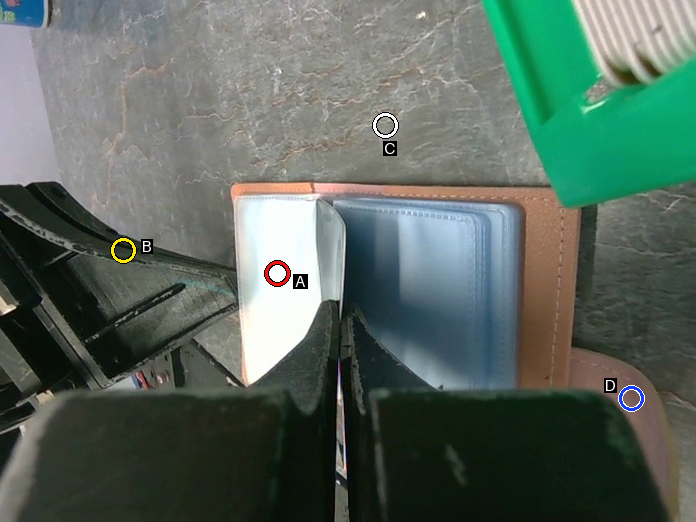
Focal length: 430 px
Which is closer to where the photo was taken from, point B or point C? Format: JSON {"value": "point C"}
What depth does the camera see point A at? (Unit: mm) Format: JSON {"value_mm": 197}
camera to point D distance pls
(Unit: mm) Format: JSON {"value_mm": 102}
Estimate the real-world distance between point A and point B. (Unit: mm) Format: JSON {"value_mm": 76}
